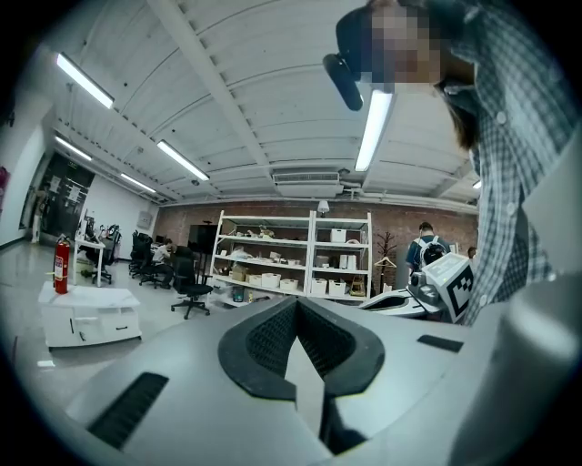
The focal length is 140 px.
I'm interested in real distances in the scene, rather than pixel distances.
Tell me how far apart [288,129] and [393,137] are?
1559 mm

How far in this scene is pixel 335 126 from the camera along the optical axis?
1575 millimetres

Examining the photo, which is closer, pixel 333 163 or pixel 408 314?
pixel 408 314

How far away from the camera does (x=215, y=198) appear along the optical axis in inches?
147.40

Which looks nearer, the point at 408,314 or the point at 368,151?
the point at 408,314

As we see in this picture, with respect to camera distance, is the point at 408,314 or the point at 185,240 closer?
the point at 408,314

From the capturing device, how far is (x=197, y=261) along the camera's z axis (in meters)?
3.212

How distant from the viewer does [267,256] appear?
2987 millimetres

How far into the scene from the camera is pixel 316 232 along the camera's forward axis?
2.710 m

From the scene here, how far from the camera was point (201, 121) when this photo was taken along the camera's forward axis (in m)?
1.497

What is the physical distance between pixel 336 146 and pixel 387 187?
1.662 m

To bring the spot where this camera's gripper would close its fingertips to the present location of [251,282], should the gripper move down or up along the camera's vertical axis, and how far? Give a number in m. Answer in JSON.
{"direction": "down", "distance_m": 0.827}

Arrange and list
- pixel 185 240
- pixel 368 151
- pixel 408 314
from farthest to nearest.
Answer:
1. pixel 185 240
2. pixel 368 151
3. pixel 408 314

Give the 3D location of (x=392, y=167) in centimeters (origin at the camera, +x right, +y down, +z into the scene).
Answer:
(182.1, -122.3, 209.2)

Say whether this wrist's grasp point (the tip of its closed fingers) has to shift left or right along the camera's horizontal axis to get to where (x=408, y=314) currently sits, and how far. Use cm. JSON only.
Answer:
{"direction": "right", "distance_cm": 14.8}

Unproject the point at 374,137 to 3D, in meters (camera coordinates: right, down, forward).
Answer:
(0.906, -1.078, 1.247)

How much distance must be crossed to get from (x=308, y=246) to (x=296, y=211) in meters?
1.136

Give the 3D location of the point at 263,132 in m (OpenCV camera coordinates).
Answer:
(-0.472, -1.524, 1.787)

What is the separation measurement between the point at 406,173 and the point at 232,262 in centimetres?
422.0

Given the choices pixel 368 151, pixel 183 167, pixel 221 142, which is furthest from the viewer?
pixel 183 167

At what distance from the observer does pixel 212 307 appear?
222.8cm

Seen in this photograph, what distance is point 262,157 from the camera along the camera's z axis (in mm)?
2218

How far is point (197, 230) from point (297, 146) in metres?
3.050

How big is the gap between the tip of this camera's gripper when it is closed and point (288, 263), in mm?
2319

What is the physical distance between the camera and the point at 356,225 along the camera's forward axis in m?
2.392

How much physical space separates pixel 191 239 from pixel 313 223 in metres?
3.096

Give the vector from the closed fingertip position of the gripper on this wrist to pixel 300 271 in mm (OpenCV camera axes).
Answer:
(120, 756, 2665)
